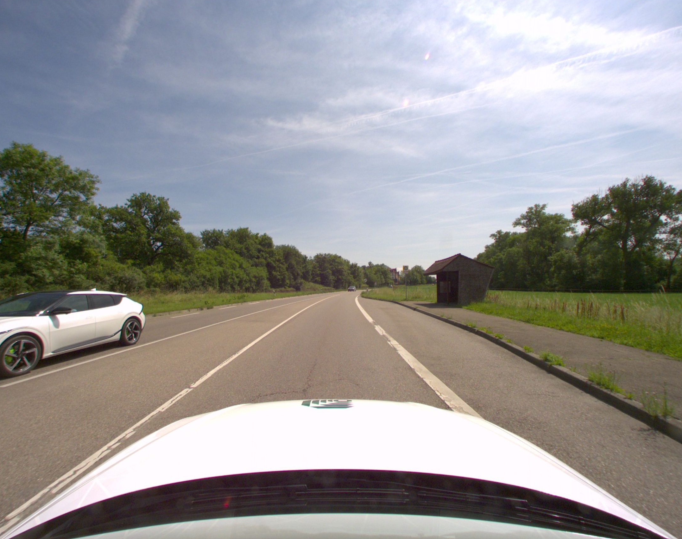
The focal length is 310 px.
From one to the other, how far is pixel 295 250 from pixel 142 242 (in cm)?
4069

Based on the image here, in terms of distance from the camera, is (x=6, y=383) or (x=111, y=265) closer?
(x=6, y=383)

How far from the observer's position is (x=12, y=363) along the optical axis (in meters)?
5.15

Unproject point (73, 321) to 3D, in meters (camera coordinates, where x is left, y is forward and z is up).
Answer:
(5.89, 6.35, -1.13)

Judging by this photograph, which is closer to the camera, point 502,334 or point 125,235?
point 502,334

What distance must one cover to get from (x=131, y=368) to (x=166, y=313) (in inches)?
522

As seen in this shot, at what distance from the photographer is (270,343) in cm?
829

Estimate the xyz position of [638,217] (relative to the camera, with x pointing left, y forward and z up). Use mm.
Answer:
(-74483, 82681, 12688)

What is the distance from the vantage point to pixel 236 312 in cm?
1924

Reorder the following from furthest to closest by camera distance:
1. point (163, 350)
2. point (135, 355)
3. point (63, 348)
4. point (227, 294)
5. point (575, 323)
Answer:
point (227, 294) > point (575, 323) > point (163, 350) > point (135, 355) > point (63, 348)

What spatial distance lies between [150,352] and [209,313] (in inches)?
459

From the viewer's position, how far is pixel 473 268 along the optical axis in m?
18.9

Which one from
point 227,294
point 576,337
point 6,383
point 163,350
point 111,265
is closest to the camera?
point 6,383

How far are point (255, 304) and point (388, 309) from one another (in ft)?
46.5

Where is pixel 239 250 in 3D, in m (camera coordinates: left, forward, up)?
(16.90, 50.08, 3.13)

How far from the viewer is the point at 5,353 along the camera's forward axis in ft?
16.9

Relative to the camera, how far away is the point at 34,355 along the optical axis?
213 inches

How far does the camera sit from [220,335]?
9766 millimetres

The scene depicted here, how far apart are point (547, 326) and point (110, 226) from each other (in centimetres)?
4074

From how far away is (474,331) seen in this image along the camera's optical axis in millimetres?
9619

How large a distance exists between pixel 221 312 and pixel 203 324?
6.36m

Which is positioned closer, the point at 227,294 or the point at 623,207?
the point at 227,294

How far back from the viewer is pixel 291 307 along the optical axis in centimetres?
2246
